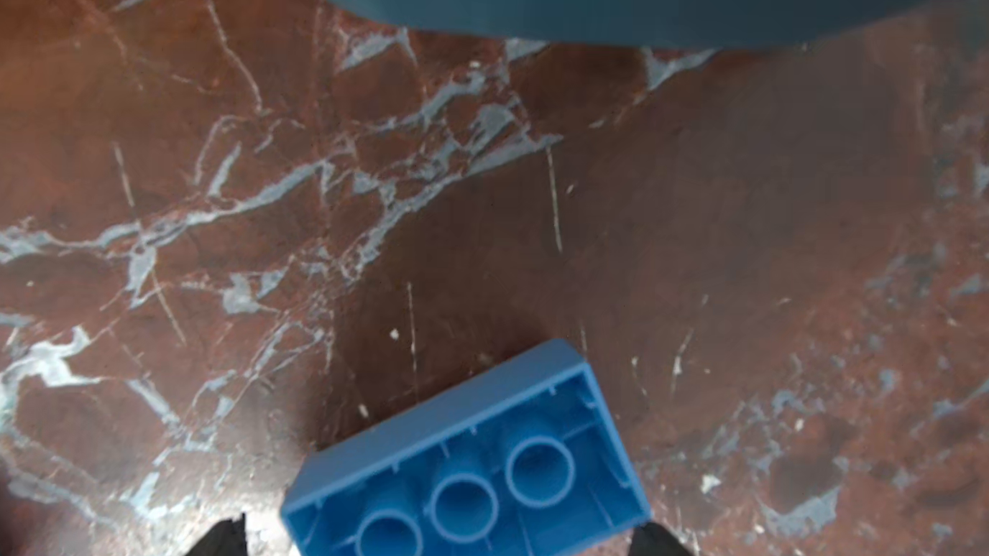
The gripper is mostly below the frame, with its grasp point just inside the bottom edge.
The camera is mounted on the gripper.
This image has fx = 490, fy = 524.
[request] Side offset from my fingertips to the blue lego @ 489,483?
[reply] Right by 1.2 centimeters
